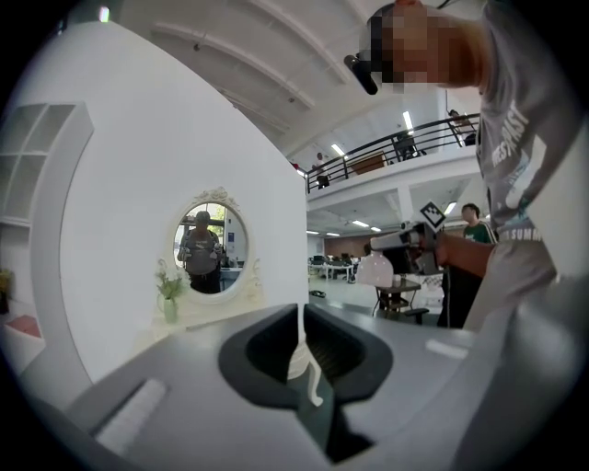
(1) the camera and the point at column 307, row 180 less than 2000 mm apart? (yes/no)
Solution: no
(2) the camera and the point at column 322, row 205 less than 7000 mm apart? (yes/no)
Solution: yes
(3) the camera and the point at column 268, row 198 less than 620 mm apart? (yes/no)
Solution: no
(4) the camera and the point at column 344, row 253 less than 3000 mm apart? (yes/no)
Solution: no
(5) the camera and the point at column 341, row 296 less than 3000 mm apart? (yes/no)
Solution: no
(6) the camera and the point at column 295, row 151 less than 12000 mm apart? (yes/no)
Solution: yes
